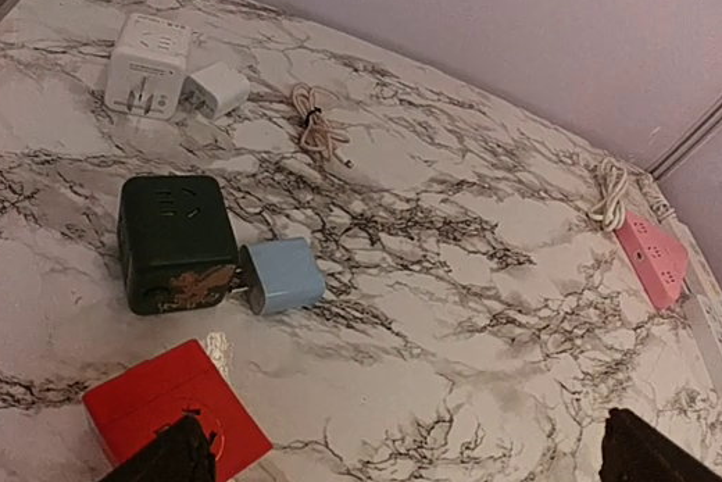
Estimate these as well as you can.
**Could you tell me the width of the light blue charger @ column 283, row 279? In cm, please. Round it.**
~5 centimetres

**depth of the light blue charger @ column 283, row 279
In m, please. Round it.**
~0.27 metres

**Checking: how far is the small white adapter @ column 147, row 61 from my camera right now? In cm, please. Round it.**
~28 centimetres

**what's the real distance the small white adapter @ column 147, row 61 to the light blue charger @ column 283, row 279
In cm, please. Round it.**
~18 centimetres

